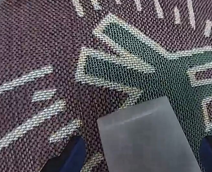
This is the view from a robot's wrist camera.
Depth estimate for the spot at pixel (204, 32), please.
Looking through the camera, the spot at pixel (204, 32) is about 19.1 cm away.
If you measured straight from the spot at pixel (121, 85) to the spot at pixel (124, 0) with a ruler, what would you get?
The actual distance between the spot at pixel (121, 85) and the spot at pixel (124, 0) is close to 8.5 cm.
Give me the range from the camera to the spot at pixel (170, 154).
As far as I can tell, the spot at pixel (170, 154) is 13.0 cm from the camera.
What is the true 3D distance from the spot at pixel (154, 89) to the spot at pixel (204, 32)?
Between the spot at pixel (154, 89) and the spot at pixel (204, 32), the distance is 9.1 cm.
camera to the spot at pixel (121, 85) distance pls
The distance from the camera to the spot at pixel (121, 85) comes out to 16.6 cm.
